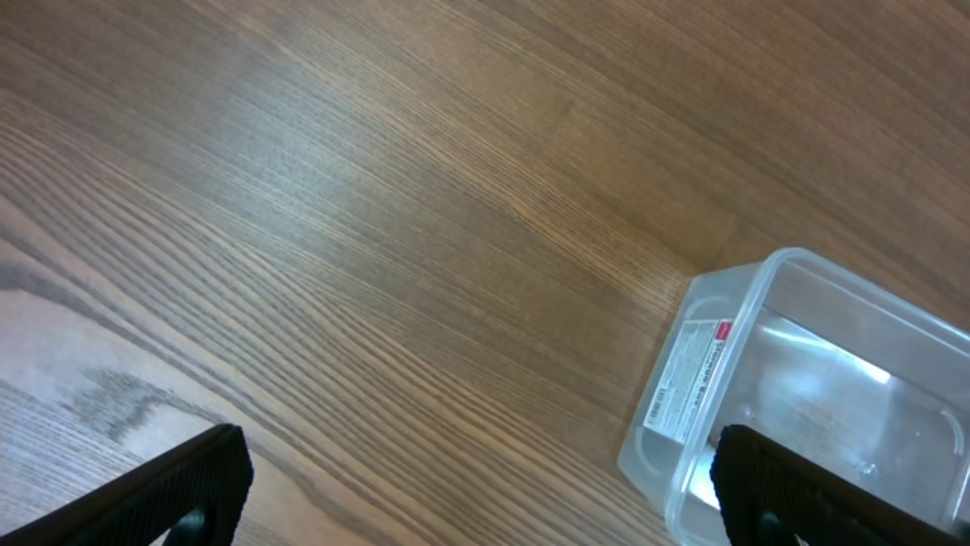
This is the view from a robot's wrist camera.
(1) From the tips of the fingers, how far forward along the approach axis is the container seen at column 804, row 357? In metres, please. A rough figure will do.
Solution: 0.25 m.
(2) Based on this wrist cam shot, is the container left of where the TCP is now? (Y/N)
Solution: N.
